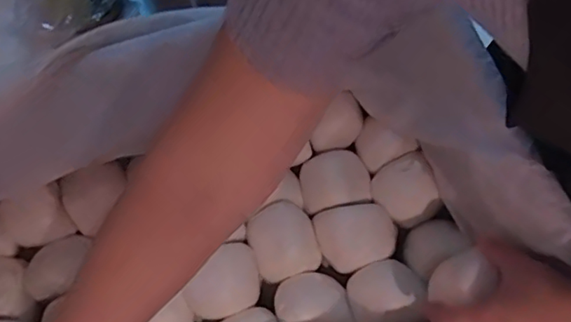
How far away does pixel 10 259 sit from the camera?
64.3 cm

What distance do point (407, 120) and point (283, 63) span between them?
0.38 meters

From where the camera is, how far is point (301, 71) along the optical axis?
31.4cm

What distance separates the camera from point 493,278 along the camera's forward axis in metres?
0.51

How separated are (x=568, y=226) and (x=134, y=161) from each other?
0.47 m

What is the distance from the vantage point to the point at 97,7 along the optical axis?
1490 millimetres

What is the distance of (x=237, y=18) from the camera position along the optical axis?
311 millimetres

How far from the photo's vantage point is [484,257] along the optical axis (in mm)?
535

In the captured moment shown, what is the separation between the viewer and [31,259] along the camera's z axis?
649 mm

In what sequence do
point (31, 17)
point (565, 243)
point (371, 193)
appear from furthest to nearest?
point (31, 17), point (371, 193), point (565, 243)

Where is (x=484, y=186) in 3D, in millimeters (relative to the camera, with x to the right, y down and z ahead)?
(198, 25, 559)

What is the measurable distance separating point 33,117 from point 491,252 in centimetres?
44.5

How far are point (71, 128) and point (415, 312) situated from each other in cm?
40.3

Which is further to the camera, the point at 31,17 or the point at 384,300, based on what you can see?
the point at 31,17

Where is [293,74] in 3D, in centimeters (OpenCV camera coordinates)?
(0.5, -4.9, 31.6)

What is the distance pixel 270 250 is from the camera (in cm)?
64.0

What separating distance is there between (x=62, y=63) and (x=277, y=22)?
0.914ft

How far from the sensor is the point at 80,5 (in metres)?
1.45

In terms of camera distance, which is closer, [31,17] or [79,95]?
[79,95]

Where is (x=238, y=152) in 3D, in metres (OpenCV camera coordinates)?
(-0.030, -0.005, 0.356)

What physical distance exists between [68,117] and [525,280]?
43.5 centimetres

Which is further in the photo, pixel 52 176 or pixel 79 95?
pixel 52 176

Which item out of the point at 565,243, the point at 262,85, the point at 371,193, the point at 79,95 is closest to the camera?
the point at 262,85
